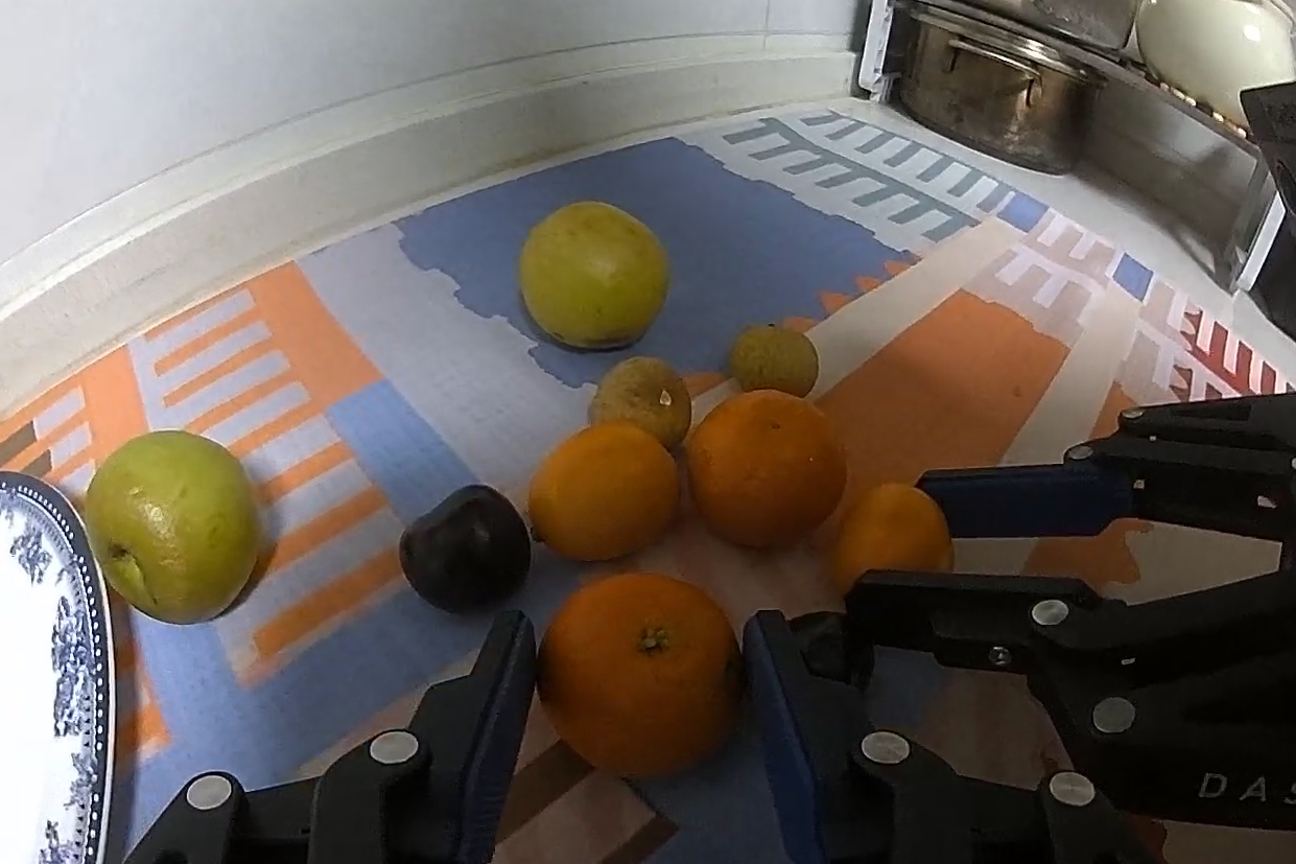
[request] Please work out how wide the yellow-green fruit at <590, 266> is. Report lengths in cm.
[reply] 4.9
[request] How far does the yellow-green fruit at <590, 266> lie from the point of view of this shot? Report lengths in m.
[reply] 0.191
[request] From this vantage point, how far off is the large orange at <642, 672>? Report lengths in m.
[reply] 0.107
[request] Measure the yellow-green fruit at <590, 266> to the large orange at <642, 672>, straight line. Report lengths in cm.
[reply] 12.9
